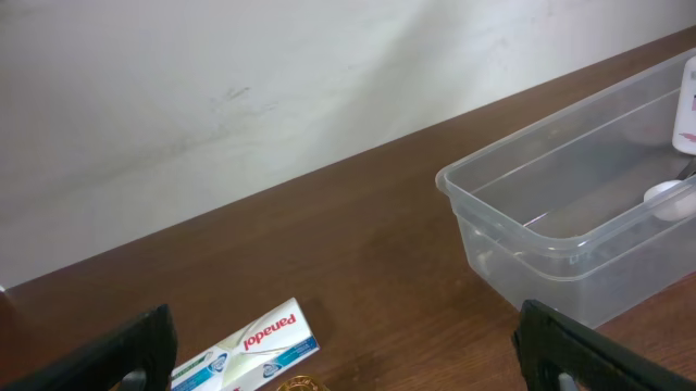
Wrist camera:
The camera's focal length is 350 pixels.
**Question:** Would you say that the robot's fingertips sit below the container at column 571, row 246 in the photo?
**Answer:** yes

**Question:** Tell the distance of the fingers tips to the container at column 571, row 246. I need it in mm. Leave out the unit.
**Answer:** 158

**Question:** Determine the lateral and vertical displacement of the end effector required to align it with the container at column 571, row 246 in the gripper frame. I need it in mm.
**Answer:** right: 123, then down: 37

